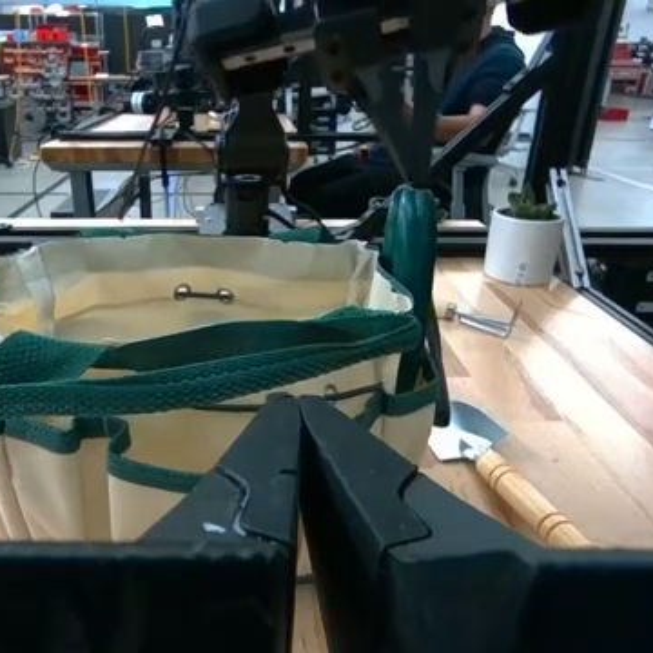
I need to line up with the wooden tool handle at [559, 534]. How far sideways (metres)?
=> 0.144 m to the right or so.
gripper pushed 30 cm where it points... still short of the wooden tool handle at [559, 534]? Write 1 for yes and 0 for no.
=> 0
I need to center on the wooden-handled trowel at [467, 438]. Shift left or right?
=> Right, that's it.
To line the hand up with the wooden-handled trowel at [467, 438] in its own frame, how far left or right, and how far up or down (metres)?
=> Move 0.139 m to the right and 0.146 m down.
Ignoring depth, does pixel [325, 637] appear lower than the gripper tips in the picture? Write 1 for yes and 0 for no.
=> 1.
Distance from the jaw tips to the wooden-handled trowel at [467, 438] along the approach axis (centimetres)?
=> 25.0 cm more.
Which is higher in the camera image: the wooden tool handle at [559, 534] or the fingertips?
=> In the camera image, the fingertips appear higher than the wooden tool handle at [559, 534].
